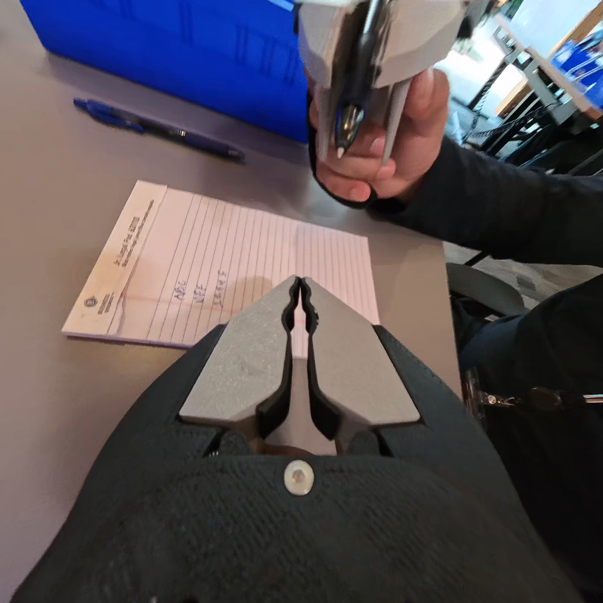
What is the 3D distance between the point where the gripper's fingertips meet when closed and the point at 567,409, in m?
0.346

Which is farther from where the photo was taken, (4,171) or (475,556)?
(4,171)

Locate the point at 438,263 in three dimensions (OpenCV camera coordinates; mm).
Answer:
(149, -42, 275)

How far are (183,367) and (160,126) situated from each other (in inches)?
9.80

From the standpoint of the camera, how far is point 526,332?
0.352 metres

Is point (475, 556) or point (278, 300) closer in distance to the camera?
point (475, 556)

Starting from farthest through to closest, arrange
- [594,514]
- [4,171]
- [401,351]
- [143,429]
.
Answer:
[594,514] → [4,171] → [401,351] → [143,429]

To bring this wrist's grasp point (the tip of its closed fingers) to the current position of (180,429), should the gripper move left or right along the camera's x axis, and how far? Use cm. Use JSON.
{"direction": "left", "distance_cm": 2.9}

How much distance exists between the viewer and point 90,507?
4.9 cm

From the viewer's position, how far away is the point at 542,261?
1.102ft

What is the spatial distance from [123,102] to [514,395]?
21.39 inches

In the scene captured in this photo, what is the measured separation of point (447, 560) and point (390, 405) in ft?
0.100

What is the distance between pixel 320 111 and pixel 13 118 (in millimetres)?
250

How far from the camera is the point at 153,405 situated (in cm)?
6.7

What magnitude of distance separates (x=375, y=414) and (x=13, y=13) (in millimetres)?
478

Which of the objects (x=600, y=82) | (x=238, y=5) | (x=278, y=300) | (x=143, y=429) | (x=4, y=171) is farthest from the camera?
(x=600, y=82)

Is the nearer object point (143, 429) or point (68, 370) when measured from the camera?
point (143, 429)

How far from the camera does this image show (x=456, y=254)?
1.642 m

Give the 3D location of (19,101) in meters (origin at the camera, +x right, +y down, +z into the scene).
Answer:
(-0.227, -0.161, 0.204)

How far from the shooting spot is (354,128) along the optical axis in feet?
0.277

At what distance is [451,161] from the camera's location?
9.64 inches

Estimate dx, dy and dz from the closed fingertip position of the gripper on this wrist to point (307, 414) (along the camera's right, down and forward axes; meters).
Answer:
(0.004, 0.086, 0.006)

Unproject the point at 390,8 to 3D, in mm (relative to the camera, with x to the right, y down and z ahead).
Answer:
(27, -88, 76)

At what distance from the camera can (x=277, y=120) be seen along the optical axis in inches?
11.03

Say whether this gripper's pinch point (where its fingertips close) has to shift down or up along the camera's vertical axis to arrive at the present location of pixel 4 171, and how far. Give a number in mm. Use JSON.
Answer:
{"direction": "up", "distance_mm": 75}

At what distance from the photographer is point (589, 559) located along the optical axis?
267 millimetres

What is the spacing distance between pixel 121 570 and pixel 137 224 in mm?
197
